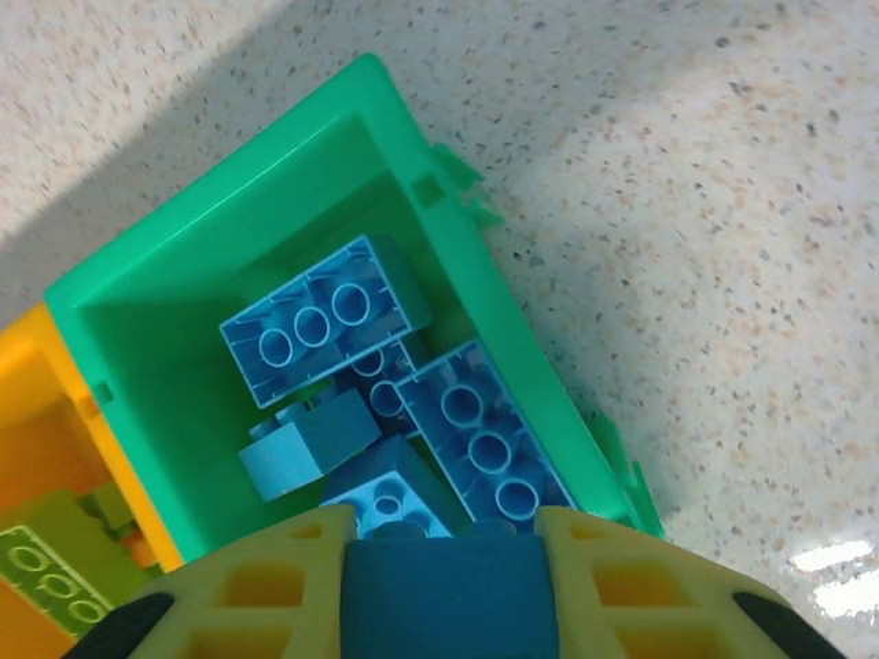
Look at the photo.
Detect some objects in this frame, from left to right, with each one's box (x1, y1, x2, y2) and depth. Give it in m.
- lime green toy brick: [0, 490, 150, 638]; 0.196 m
- orange plastic bin: [0, 305, 180, 658]; 0.251 m
- lime green toy brick: [45, 56, 647, 560]; 0.165 m
- lime green toy brick: [80, 482, 136, 540]; 0.222 m

